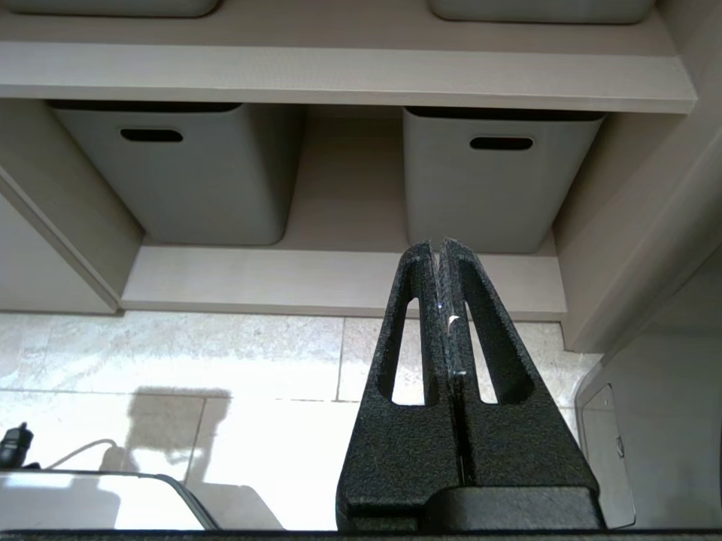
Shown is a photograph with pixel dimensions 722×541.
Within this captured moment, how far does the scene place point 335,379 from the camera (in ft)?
2.35

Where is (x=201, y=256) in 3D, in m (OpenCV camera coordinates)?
(-0.255, -0.022, 0.801)

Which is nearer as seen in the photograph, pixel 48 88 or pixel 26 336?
pixel 48 88

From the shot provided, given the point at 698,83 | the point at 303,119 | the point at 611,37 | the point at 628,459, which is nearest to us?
the point at 698,83

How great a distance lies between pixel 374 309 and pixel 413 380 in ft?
0.41

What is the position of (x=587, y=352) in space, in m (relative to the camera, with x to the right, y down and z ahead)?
(0.342, 0.124, 0.700)

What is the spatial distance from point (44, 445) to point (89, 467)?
77 mm

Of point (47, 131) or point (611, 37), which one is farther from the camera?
point (47, 131)

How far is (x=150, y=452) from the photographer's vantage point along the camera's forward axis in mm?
671

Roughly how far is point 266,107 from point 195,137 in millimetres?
109

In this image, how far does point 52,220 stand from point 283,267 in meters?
0.31

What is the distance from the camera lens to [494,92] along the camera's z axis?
41.0 centimetres

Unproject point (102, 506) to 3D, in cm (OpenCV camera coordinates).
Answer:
(-22.0, 20.2, 42.4)

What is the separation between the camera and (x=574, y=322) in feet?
2.24

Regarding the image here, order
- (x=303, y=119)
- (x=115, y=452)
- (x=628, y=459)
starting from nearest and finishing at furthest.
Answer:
1. (x=628, y=459)
2. (x=115, y=452)
3. (x=303, y=119)

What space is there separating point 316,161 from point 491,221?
368 mm

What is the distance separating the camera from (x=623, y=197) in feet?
1.72

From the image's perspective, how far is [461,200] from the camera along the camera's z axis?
65.7 centimetres

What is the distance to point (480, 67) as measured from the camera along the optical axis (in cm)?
42.9

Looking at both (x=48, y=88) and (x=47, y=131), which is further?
(x=47, y=131)

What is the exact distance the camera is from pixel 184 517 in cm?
41.7

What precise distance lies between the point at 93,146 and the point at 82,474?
0.39m

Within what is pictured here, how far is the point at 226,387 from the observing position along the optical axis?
718mm
